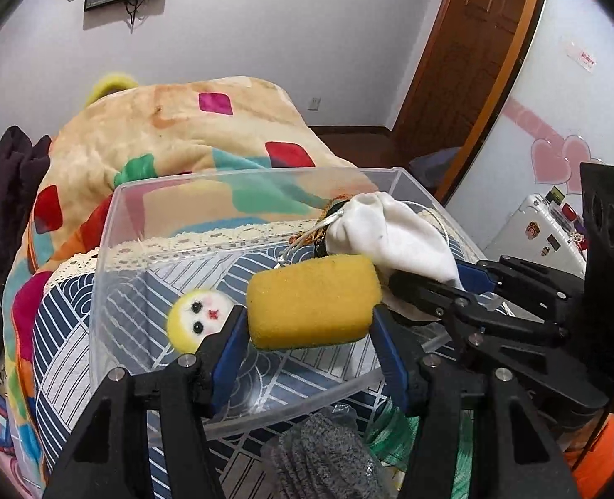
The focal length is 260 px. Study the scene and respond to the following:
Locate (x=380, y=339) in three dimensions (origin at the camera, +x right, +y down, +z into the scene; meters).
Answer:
(0.030, 0.037, 0.097)

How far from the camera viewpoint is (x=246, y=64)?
1122 mm

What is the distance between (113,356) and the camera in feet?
0.279

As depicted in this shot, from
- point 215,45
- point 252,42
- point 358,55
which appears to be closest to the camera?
point 215,45

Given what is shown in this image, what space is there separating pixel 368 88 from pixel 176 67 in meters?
1.414

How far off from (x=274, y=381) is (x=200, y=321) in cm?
6.4

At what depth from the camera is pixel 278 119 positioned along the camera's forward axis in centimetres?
60.2

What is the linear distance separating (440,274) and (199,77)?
1.452 metres

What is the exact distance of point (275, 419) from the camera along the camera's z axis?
3.10 inches

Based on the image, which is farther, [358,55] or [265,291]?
[358,55]

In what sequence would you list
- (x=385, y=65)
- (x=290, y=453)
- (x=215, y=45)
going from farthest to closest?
1. (x=385, y=65)
2. (x=215, y=45)
3. (x=290, y=453)

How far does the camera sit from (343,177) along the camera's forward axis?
0.717ft

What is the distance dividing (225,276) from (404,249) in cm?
13.7

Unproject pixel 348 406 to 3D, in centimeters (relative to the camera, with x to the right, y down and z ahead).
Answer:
(2.7, 10.4, 14.5)

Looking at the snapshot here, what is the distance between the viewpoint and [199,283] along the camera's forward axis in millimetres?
188

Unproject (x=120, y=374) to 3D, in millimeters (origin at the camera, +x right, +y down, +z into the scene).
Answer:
(-61, 41, 60)

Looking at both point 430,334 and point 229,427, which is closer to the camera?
point 229,427

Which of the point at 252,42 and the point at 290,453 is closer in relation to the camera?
the point at 290,453

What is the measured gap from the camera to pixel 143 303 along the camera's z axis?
159mm

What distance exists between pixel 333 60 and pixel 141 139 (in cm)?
149.0

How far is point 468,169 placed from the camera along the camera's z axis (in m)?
1.079

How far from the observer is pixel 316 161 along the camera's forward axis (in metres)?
0.493

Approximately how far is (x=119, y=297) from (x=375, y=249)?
0.148 meters
